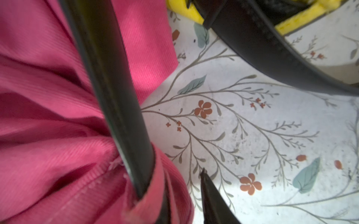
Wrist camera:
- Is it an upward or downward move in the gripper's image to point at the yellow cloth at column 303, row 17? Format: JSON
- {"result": "up"}
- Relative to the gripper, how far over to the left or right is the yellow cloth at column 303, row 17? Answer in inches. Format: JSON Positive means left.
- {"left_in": -2.8}
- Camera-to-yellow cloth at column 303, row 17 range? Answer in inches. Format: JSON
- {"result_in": 2.8}
